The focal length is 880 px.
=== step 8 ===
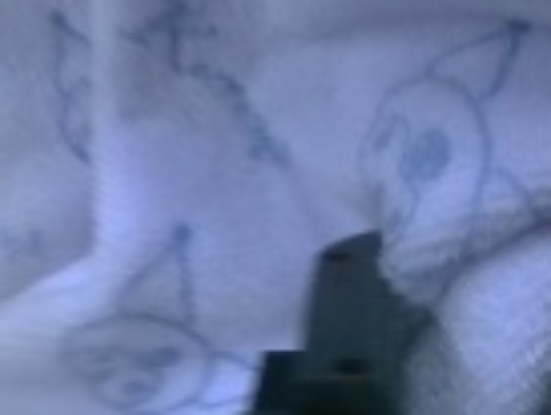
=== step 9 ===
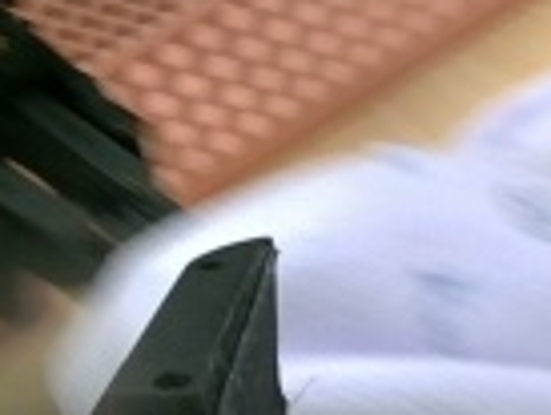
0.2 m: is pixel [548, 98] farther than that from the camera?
Yep
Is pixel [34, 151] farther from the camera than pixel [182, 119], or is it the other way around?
Pixel [182, 119]
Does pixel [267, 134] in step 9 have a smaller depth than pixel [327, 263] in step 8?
Nope
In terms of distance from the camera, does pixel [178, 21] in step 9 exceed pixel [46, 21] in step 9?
Nope
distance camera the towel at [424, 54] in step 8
0.093 m
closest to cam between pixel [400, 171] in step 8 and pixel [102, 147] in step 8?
Pixel [400, 171] in step 8
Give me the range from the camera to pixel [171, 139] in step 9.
0.387 m
